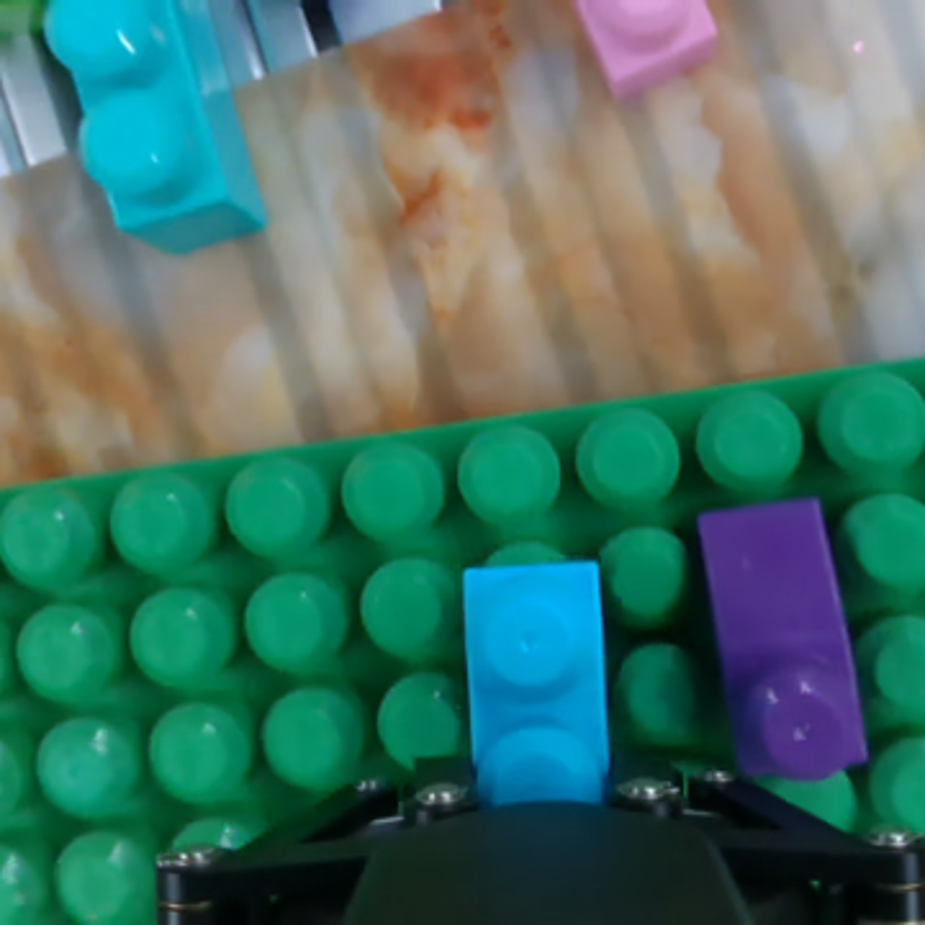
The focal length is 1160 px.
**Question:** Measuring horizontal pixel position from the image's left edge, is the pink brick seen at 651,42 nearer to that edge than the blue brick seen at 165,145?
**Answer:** no

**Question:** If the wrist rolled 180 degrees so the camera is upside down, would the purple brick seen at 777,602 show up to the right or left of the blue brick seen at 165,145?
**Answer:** left

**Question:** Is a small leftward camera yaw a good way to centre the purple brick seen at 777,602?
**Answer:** no

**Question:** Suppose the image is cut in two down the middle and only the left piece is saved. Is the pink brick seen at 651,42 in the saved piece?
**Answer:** no

